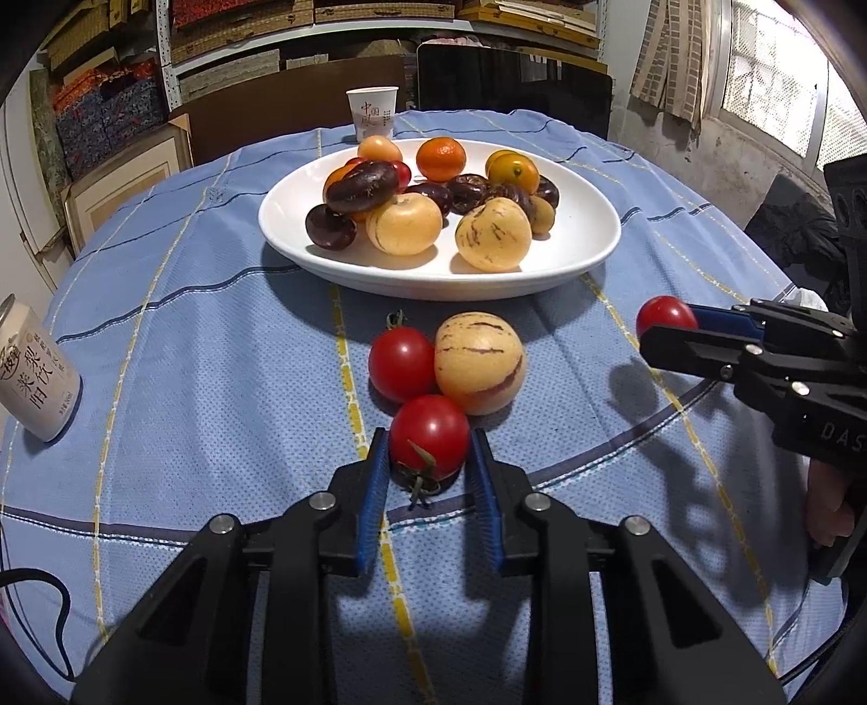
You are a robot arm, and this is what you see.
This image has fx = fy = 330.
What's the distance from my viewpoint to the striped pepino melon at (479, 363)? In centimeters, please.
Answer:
I'd estimate 11 centimeters.
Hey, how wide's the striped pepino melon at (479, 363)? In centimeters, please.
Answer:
I'd estimate 4 centimeters.
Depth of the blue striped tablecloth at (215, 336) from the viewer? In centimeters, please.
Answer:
The depth is 16 centimeters.
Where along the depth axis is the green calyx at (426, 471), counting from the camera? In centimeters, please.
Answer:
Looks like 10 centimeters.
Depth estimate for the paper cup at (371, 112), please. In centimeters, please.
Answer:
That's 36 centimeters.
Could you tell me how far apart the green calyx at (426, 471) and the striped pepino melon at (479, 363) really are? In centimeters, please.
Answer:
roughly 4 centimeters
